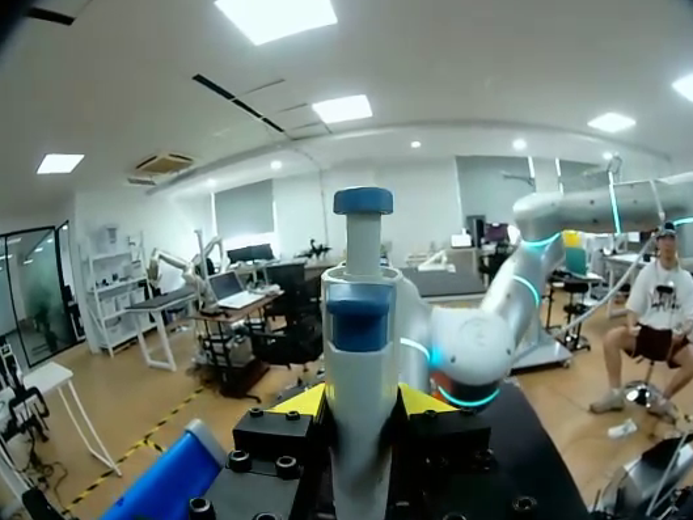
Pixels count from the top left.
Work out whether the spot at x=170, y=389 or the spot at x=307, y=253 is the more distant one. -> spot at x=307, y=253
please estimate depth for the spot at x=185, y=329
(in meters) No need to be exact. Digits only. -> 3.9
The spot at x=419, y=170 is how far from the camera? (in meters) No need to be exact. Digits only. -> 5.0
